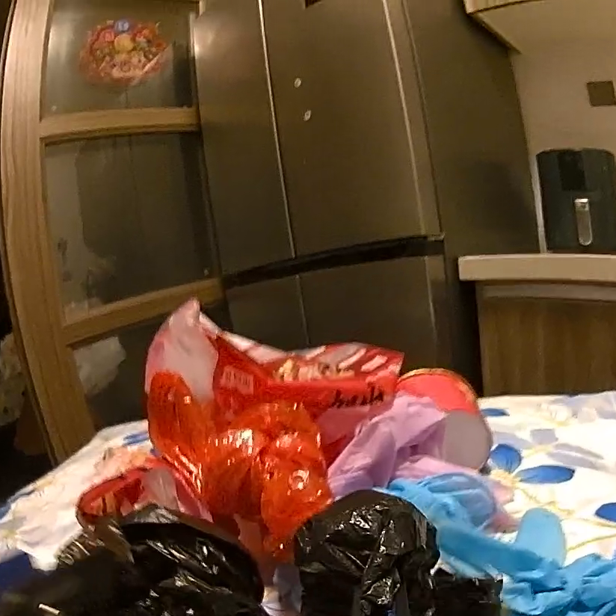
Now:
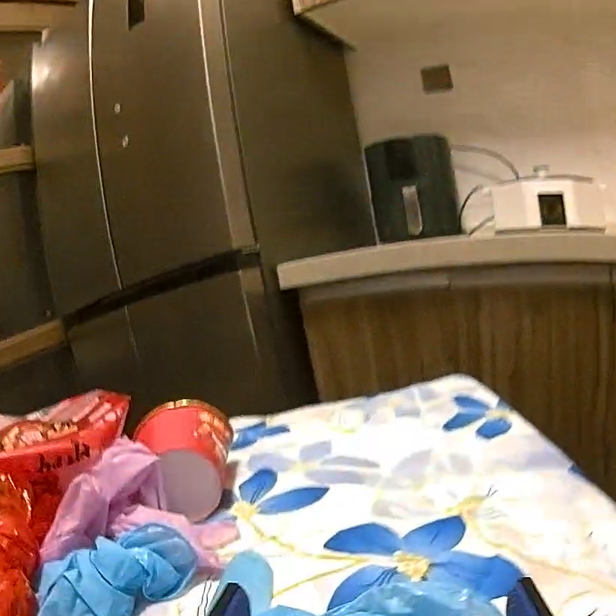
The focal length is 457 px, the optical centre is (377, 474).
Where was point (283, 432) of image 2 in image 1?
[503, 415]
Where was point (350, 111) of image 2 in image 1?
[519, 115]
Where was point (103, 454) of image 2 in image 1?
[394, 401]
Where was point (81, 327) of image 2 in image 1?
[242, 289]
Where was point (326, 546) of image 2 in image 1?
[597, 514]
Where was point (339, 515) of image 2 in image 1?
[595, 492]
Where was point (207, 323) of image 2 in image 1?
[385, 302]
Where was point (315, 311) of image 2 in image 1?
[493, 306]
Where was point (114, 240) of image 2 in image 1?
[290, 209]
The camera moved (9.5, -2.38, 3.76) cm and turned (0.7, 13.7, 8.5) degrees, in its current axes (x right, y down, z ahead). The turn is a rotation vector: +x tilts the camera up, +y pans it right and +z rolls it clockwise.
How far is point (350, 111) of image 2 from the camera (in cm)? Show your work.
Same point in image 1: (519, 115)
Lens distortion: too large to triangulate
Depth ≈ 104.8 cm
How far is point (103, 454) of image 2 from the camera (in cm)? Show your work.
Same point in image 1: (394, 401)
Lens distortion: too large to triangulate
Depth ≈ 22.3 cm
